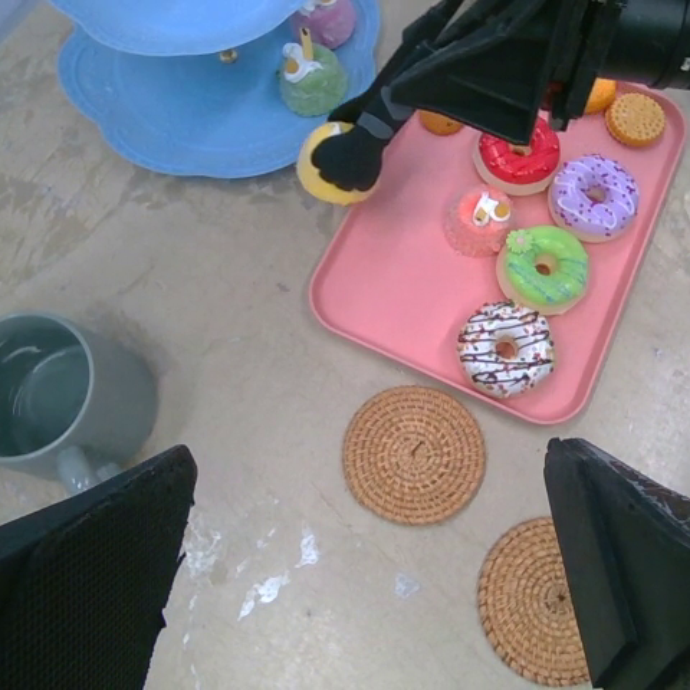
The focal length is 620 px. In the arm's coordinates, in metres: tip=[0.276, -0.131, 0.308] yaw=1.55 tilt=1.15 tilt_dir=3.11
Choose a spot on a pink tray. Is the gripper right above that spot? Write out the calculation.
Pink tray: at (400, 288)
Where the gripper would land: (394, 518)
Error right in the image: about 0.003 m
Error up in the image: about 0.170 m
Image right, in the arm's axes = (cos(yaw), sin(yaw)) = (cos(1.55), sin(1.55)) = (0.021, 1.000)
Image up, in the arm's axes = (-sin(yaw), cos(yaw)) = (-1.000, 0.021)
Move = error right * image right + error up * image up = 0.003 * (0.021, 1.000) + 0.170 * (-1.000, 0.021) = (-0.170, 0.007) m
New position = tip + move = (0.276, -0.131) + (-0.170, 0.007) = (0.106, -0.124) m
Length of the move = sqrt((-0.170)^2 + 0.007^2) = 0.170 m
Lined up (within 0.02 m)? 0.170 >= 0.02, so no
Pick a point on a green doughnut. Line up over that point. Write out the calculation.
Green doughnut: at (544, 258)
Where the gripper would land: (394, 518)
Error right in the image: about 0.110 m
Error up in the image: about 0.185 m
Image right, in the arm's axes = (cos(yaw), sin(yaw)) = (cos(1.55), sin(1.55)) = (0.021, 1.000)
Image up, in the arm's axes = (-sin(yaw), cos(yaw)) = (-1.000, 0.021)
Move = error right * image right + error up * image up = 0.110 * (0.021, 1.000) + 0.185 * (-1.000, 0.021) = (-0.183, 0.114) m
New position = tip + move = (0.276, -0.131) + (-0.183, 0.114) = (0.093, -0.017) m
Length of the move = sqrt((-0.183)^2 + 0.114^2) = 0.216 m
Lined up to begin with (within 0.02 m)? 0.216 >= 0.02, so no
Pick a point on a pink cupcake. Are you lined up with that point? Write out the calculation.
Pink cupcake: at (476, 223)
Where the gripper would land: (394, 518)
Error right in the image: about 0.060 m
Error up in the image: about 0.209 m
Image right, in the arm's axes = (cos(yaw), sin(yaw)) = (cos(1.55), sin(1.55)) = (0.021, 1.000)
Image up, in the arm's axes = (-sin(yaw), cos(yaw)) = (-1.000, 0.021)
Move = error right * image right + error up * image up = 0.060 * (0.021, 1.000) + 0.209 * (-1.000, 0.021) = (-0.208, 0.064) m
New position = tip + move = (0.276, -0.131) + (-0.208, 0.064) = (0.068, -0.067) m
Length of the move = sqrt((-0.208)^2 + 0.064^2) = 0.218 m
Lined up (within 0.02 m)? 0.218 >= 0.02, so no
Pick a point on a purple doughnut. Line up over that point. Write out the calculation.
Purple doughnut: at (594, 219)
Where the gripper would land: (394, 518)
Error right in the image: about 0.149 m
Error up in the image: about 0.214 m
Image right, in the arm's axes = (cos(yaw), sin(yaw)) = (cos(1.55), sin(1.55)) = (0.021, 1.000)
Image up, in the arm's axes = (-sin(yaw), cos(yaw)) = (-1.000, 0.021)
Move = error right * image right + error up * image up = 0.149 * (0.021, 1.000) + 0.214 * (-1.000, 0.021) = (-0.211, 0.153) m
New position = tip + move = (0.276, -0.131) + (-0.211, 0.153) = (0.065, 0.022) m
Length of the move = sqrt((-0.211)^2 + 0.153^2) = 0.261 m
Lined up to begin with (within 0.02 m)? 0.261 >= 0.02, so no
